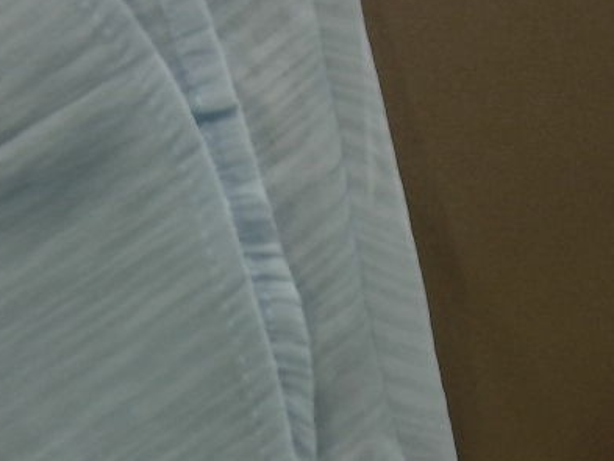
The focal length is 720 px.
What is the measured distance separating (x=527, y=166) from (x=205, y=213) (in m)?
0.072

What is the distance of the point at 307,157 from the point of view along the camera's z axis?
15.6 centimetres

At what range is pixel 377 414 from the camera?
153 millimetres

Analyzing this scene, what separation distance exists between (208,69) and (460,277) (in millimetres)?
71

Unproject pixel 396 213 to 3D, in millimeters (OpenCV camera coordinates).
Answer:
(19, -4, 157)

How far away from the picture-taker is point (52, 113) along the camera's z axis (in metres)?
0.150

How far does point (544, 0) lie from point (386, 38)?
0.123 feet

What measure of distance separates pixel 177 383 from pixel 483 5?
0.108m

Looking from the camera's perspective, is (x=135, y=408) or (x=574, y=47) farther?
(x=574, y=47)

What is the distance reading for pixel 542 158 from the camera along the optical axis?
6.48 inches

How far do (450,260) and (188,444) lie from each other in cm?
6.8

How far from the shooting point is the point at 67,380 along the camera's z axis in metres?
0.146

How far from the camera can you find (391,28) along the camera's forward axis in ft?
0.537

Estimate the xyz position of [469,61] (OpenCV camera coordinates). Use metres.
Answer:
(0.036, -0.038, 0.165)

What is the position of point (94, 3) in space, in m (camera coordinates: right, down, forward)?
(-0.045, -0.049, 0.153)

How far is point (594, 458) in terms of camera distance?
0.159m

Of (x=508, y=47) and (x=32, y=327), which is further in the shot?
(x=508, y=47)

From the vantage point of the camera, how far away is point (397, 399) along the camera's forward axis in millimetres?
153

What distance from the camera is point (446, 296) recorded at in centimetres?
15.9
